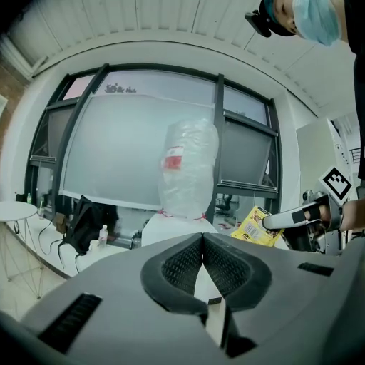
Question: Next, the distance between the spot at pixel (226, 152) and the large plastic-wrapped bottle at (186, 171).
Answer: I get 0.935 m.

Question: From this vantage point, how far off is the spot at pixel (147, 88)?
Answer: About 1.157 m.

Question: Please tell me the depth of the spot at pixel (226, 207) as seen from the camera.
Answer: 1.473 m.

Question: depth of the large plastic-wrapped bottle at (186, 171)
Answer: It's roughly 0.429 m from the lens.

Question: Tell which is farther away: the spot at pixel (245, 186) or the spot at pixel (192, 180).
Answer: The more distant is the spot at pixel (245, 186).

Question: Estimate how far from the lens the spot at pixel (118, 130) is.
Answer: Its depth is about 1.099 m.

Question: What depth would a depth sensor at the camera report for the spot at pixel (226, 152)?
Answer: Its depth is about 1.162 m.

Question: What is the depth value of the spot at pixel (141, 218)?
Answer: The camera is 1.214 m from the spot at pixel (141, 218).

